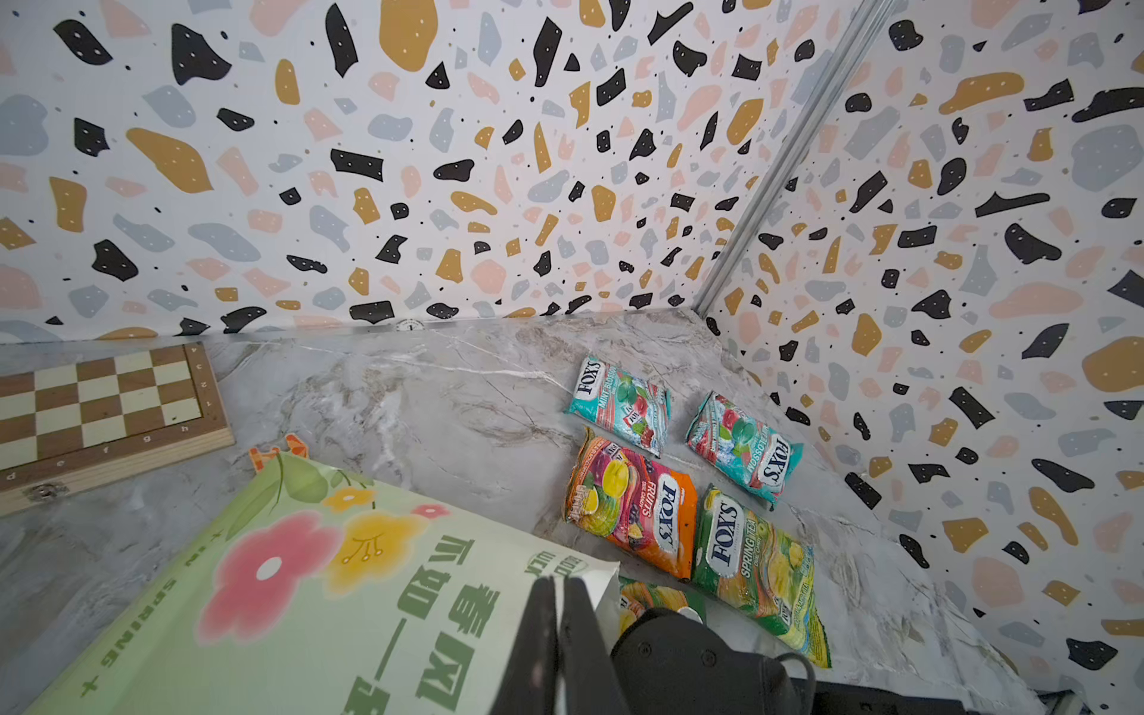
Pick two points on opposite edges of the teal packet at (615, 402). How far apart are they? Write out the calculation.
Physical size ≈ 14.1 cm
Edges: (576, 384), (666, 425)
Size in the image = √((666 − 576)² + (425 − 384)²) = 99 px
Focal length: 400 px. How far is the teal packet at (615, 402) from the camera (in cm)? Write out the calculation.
Distance from the camera = focal length × physical size ÷ size in the image = 400 × 14.1 ÷ 99 = 57.0 cm
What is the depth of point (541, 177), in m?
0.556
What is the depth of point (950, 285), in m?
0.562
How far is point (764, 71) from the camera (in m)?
0.588
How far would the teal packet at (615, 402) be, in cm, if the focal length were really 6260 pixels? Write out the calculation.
Distance from the camera = focal length × physical size ÷ size in the image = 6260 × 14.1 ÷ 99 = 891.6 cm
